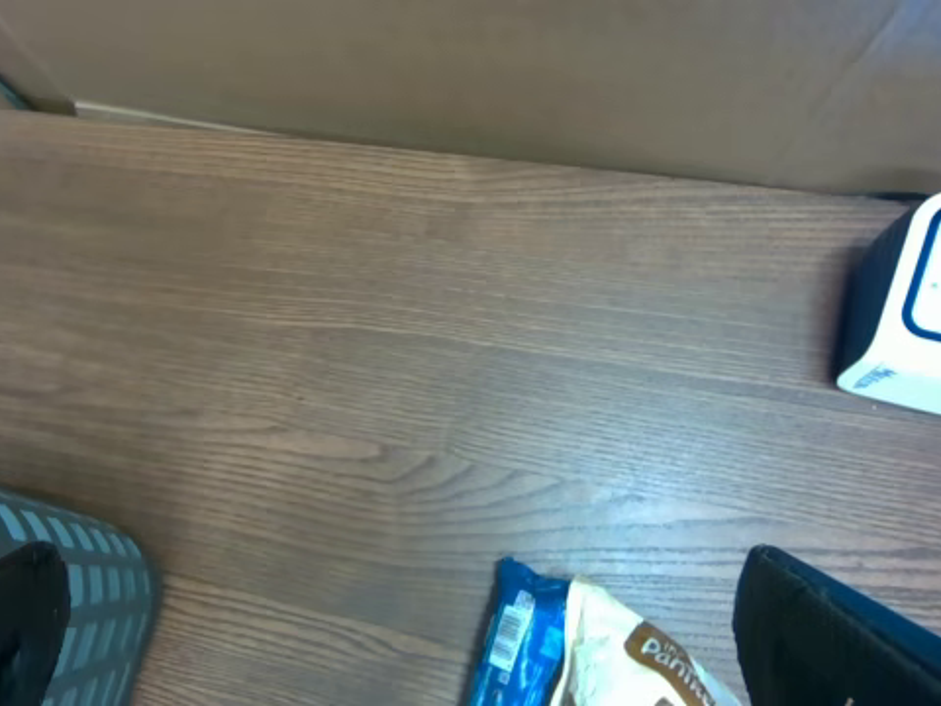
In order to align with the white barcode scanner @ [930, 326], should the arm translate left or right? right
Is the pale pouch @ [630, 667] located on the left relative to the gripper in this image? no
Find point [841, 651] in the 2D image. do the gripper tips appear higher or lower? higher
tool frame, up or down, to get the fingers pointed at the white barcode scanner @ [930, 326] down
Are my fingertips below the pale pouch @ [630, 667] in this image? no
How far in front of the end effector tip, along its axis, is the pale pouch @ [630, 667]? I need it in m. about 0.192 meters
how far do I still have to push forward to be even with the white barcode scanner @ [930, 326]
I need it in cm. about 28.8 centimeters
